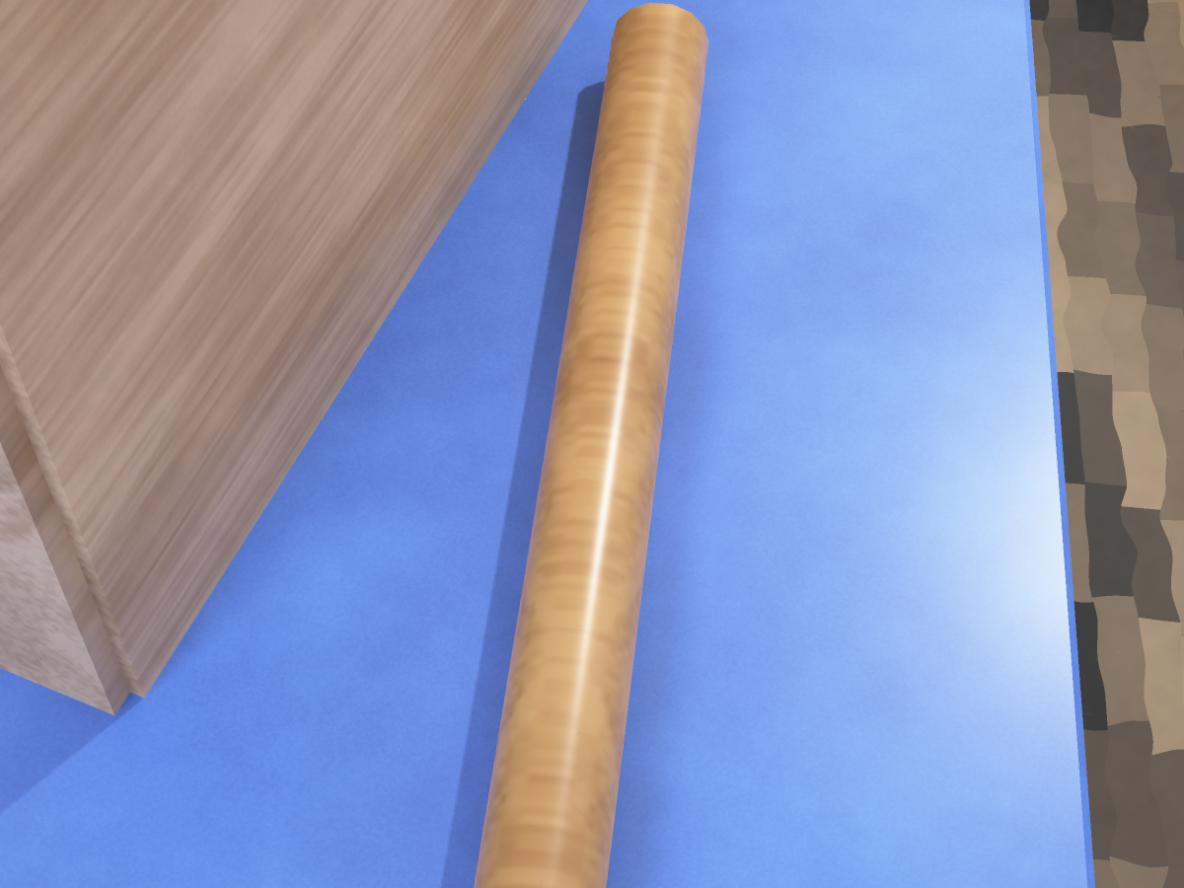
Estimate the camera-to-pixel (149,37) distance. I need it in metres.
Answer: Close to 0.322 m.
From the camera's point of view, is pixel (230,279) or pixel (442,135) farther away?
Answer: That's pixel (442,135).
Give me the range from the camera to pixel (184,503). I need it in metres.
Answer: It's about 0.396 m away.
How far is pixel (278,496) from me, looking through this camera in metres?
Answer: Approximately 0.439 m.
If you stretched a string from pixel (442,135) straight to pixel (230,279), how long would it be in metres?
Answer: Just about 0.099 m.
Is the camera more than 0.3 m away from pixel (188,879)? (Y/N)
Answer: Y
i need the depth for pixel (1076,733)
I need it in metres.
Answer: It's roughly 0.406 m from the lens.
